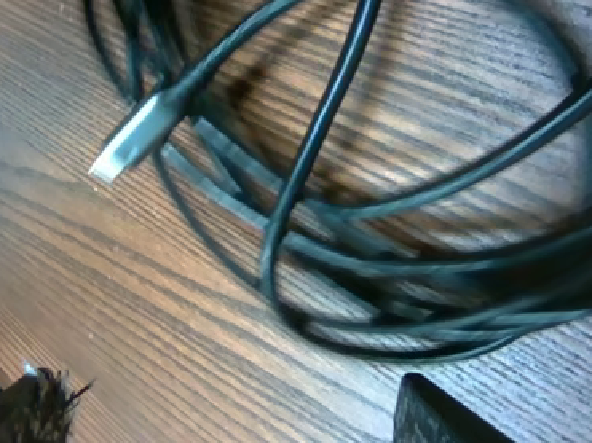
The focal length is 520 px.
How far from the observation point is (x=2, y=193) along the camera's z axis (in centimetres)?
26.2

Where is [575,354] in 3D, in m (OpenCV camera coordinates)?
(0.063, 0.030, 0.126)

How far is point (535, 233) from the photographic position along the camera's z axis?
0.123 metres

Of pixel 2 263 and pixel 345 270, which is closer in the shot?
pixel 345 270

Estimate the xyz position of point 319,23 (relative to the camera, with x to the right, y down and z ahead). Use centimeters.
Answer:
(0.6, -5.2, 13.4)

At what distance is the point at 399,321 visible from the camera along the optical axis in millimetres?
149

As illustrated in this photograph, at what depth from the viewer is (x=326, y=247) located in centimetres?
15.3

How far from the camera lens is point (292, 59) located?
0.142 m

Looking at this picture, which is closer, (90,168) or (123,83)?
(123,83)

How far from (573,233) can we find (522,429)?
5.5 cm

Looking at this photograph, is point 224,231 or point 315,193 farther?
point 224,231

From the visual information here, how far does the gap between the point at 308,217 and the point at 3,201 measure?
194 millimetres

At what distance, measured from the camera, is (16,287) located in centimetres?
28.7

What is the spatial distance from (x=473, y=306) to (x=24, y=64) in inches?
8.02

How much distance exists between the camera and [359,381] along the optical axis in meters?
0.164

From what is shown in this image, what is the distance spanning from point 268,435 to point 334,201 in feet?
0.331

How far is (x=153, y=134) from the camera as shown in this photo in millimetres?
167

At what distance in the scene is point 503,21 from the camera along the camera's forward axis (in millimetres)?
113

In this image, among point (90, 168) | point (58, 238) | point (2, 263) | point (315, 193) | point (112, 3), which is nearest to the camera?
point (315, 193)

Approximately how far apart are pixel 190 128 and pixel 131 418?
16.0cm

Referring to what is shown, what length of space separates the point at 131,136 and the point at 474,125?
4.19 inches

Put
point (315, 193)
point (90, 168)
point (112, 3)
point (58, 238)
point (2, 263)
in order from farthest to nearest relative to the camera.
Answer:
point (2, 263), point (58, 238), point (90, 168), point (112, 3), point (315, 193)

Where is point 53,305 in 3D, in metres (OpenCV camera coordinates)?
(-0.130, 0.045, 0.266)
